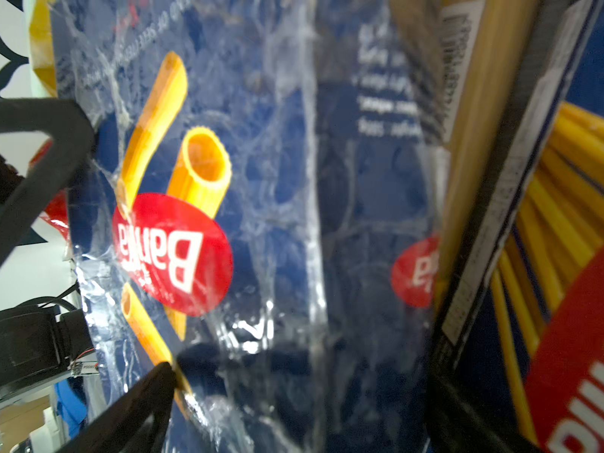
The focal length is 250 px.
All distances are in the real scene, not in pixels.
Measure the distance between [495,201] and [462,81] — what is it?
3.7 cm

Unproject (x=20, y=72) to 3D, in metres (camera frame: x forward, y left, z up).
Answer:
(0.468, 0.524, 0.270)

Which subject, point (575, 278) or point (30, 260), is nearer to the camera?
point (575, 278)

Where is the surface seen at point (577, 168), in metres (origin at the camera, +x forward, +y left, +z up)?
(0.061, -0.066, 0.013)

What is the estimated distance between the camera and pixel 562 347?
0.063 meters

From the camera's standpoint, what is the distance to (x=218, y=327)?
0.223 ft

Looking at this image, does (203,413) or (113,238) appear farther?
(113,238)

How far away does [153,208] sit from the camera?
0.082 metres

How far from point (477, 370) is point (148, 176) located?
0.392ft

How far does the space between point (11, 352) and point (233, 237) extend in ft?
1.312

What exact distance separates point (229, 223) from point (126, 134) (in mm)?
64

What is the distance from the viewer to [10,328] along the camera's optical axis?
28.5 cm

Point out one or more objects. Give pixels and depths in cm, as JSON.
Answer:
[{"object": "narrow spaghetti box", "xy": [600, 176], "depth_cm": 5.8}]

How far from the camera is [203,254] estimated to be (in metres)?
0.068

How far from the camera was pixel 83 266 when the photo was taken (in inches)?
5.10

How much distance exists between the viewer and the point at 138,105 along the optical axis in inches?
3.35

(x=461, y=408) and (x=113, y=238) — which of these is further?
(x=113, y=238)

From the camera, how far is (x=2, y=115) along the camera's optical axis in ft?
0.294
